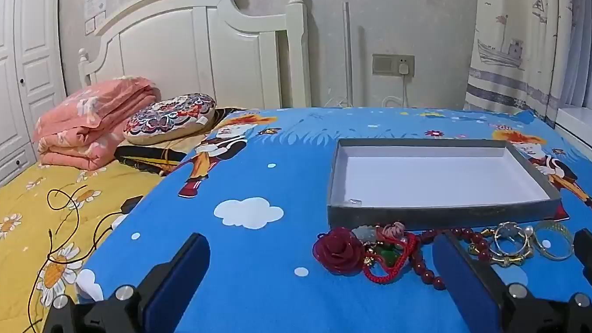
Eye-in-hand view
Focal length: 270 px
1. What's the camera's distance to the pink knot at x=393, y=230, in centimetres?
Roughly 23.7 centimetres from the viewpoint.
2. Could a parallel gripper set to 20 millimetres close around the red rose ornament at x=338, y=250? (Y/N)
N
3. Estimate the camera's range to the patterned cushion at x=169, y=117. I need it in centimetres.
Depth: 79.0 centimetres.
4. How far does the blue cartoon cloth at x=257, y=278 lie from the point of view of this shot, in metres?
I'd estimate 0.222 metres.
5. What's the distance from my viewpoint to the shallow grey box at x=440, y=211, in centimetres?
It's roughly 25.1 centimetres from the lens.
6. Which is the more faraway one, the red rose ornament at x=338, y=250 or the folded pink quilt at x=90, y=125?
The folded pink quilt.
